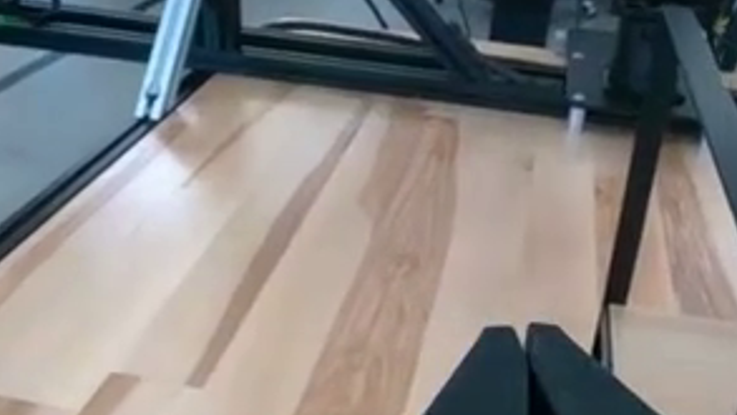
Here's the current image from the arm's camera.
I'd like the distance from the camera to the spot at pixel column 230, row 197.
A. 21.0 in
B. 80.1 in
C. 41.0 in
A
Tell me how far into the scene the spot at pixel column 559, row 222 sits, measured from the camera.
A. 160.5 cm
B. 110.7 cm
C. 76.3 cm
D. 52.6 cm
D
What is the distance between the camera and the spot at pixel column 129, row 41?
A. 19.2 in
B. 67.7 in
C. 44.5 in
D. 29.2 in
D
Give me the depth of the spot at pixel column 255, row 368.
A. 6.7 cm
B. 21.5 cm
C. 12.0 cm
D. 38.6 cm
D
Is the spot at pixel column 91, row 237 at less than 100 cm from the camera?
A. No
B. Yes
B
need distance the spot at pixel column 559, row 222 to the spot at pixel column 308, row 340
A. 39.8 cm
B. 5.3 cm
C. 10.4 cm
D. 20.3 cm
D
